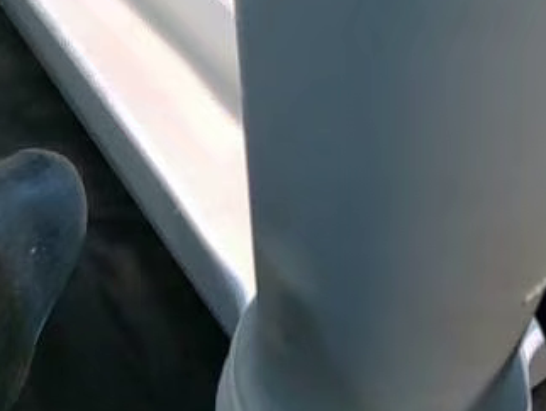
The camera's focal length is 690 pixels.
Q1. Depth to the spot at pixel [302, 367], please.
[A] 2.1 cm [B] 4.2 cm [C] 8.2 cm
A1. [C] 8.2 cm

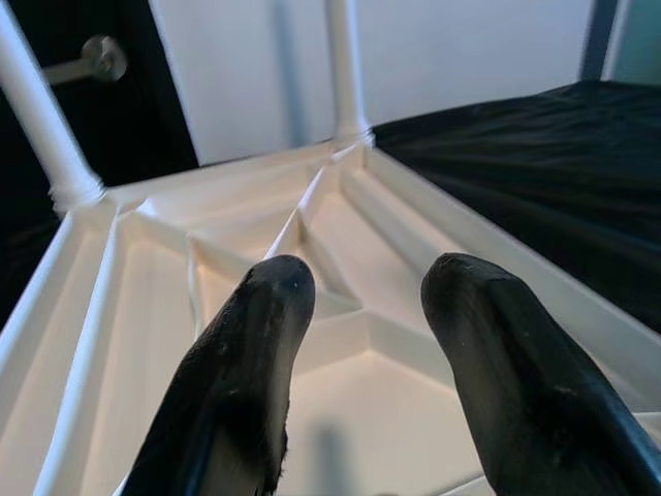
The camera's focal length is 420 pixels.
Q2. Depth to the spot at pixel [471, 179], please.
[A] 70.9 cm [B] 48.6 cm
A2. [B] 48.6 cm

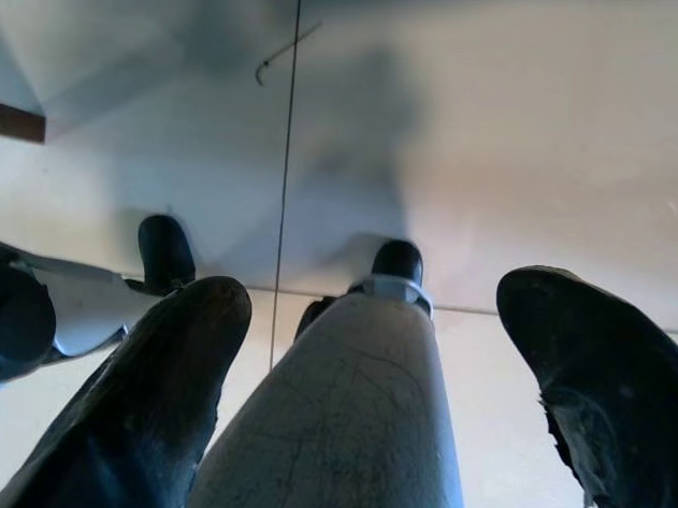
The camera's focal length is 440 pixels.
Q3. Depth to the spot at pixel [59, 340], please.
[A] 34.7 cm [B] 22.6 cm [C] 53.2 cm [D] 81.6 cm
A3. [A] 34.7 cm

